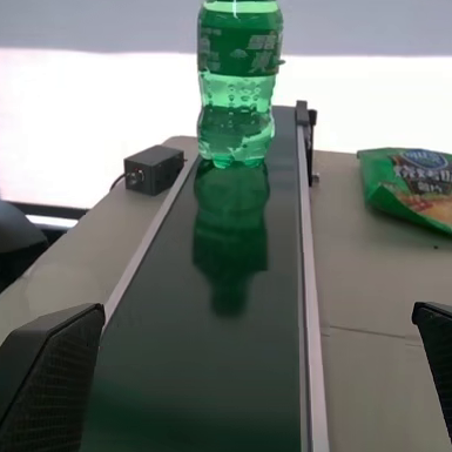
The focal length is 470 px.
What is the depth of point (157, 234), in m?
0.28
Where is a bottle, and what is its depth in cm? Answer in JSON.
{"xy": [238, 19], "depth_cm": 32.5}
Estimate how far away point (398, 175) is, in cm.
48.3
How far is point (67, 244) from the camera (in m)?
0.41
